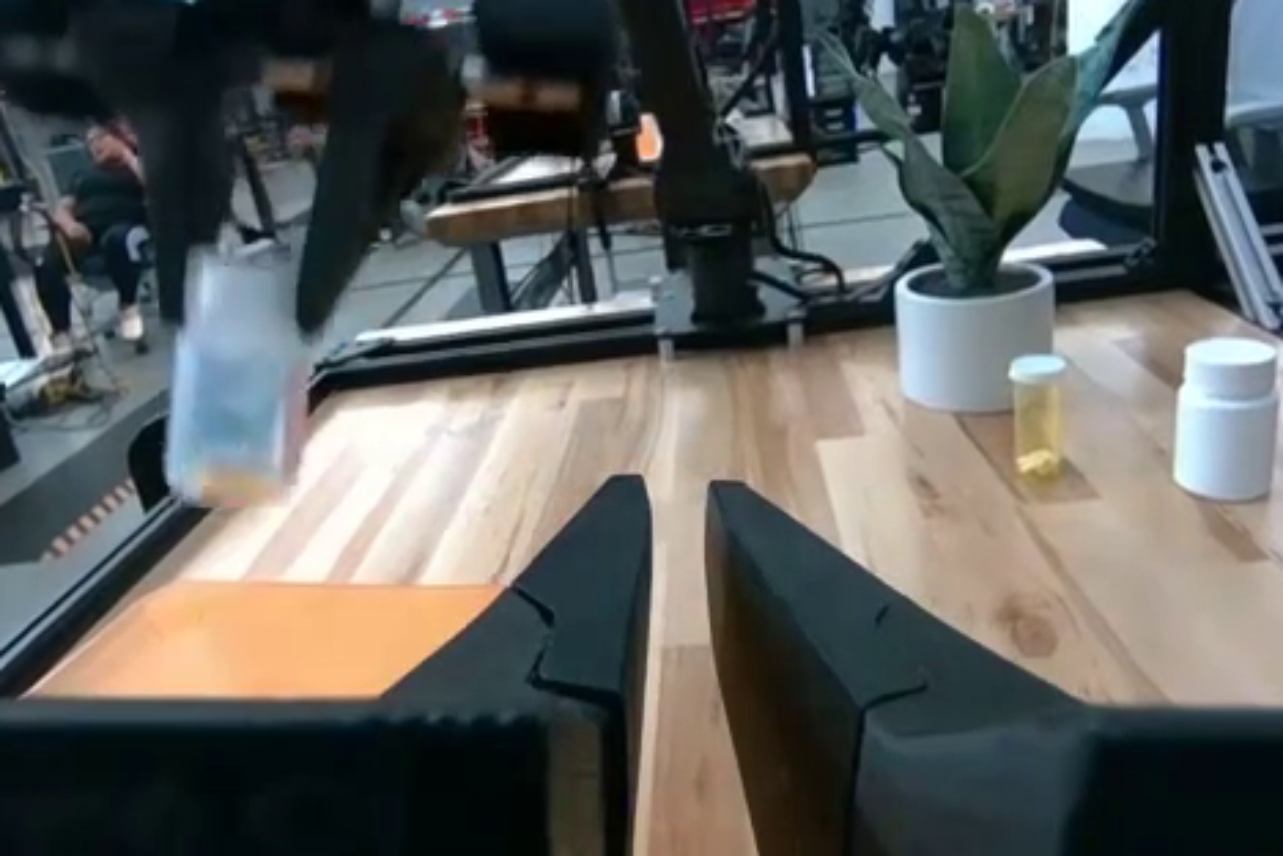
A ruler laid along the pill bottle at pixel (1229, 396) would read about 0.08 m.
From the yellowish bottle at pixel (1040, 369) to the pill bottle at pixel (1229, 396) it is 0.08 m.
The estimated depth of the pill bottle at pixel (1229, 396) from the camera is 0.41 m.
